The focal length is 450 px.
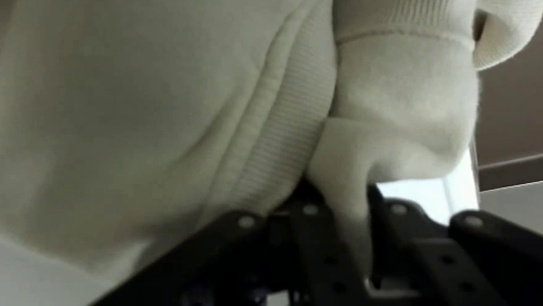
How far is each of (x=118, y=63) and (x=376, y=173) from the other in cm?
8.5

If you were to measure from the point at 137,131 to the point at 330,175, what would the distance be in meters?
0.06

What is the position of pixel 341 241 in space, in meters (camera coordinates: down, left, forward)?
(0.021, -0.016, 0.107)

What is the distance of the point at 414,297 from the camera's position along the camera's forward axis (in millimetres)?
99

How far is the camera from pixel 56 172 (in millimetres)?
136

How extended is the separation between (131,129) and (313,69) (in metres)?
0.06

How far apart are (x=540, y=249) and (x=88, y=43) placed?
13.1 centimetres

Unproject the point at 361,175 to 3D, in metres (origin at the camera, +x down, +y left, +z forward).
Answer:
(0.007, -0.027, 0.137)

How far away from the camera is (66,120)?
0.13m

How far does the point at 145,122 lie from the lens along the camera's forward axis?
13.3 centimetres

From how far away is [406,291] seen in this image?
0.345 feet

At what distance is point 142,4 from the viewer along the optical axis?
126mm

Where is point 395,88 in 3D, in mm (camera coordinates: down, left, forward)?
(-21, -39, 146)

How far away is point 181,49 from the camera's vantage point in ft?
0.42

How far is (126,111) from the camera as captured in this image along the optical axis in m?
0.13

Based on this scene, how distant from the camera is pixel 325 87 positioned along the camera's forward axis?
0.15m

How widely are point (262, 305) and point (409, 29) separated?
0.10 m

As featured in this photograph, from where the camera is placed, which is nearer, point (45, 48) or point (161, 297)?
point (161, 297)

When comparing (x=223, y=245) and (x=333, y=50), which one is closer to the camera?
(x=223, y=245)
